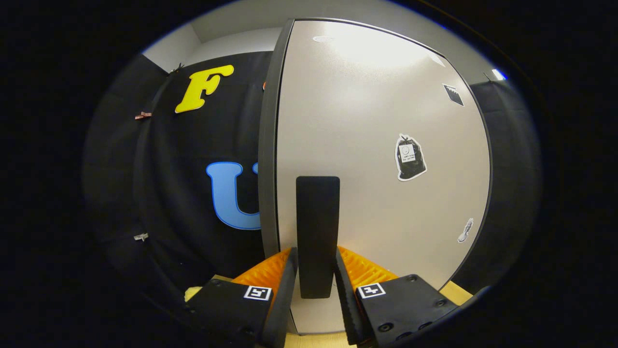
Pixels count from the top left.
How far would I have to move to get from the black bag sticker near (410, 157) to the spot at (250, 144) in a straight line? Answer in a sentence.
It comes to 56.1 cm.
Is the black bag sticker near (410, 157) set back farther from the camera than the spot at (246, 140)?
no
Measure the straight-line distance from the spot at (428, 236) to the spot at (256, 161). Tell me briefly.
Around 57.7 cm, point to point.
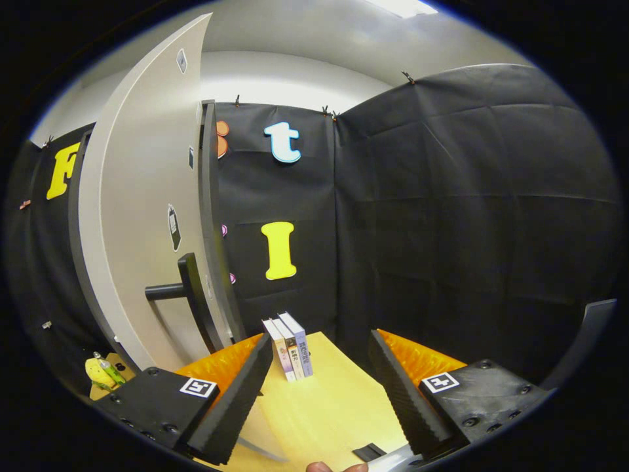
How far would I have to move to get from the spot at (434, 379) to the spot at (350, 347) in a straight line? Answer in a sentence.
It comes to 127.4 cm.
Is the spot at (465, 153) set back farther from the camera than the spot at (426, 290)?
no
Measure the straight-line distance from the spot at (426, 290) to the spot at (465, 153). Tell me briefly.
Around 61.9 cm, point to point.
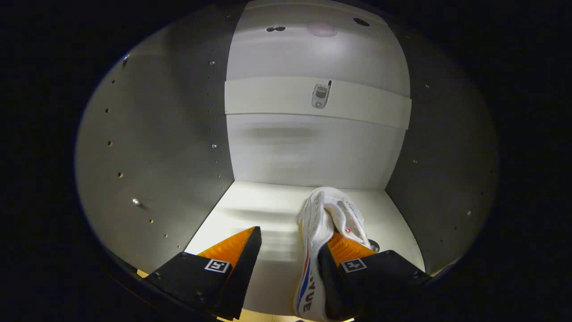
How far would I have to move to get from the pale cabinet shelf near (263, 210) to the spot at (221, 246) in a straight line? Answer in a sentence.
It comes to 13.1 cm.
Is the spot at (376, 178) set back farther from the camera than the spot at (221, 246)?
yes
Measure the straight-line distance from the spot at (376, 178) to the spot at (241, 99). Tell me briefly.
Around 31.0 cm, point to point.
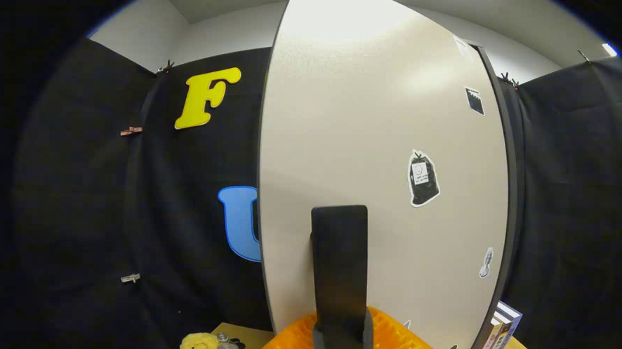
How far would I have to move to get from the spot at (196, 122) to the spot at (246, 195) in a straight line? Answer in a sentence.
It comes to 41.4 cm.
Measure the straight-line distance from the spot at (219, 275) to the spot at (196, 108). Tell me briefly.
Around 75.4 cm, point to point.
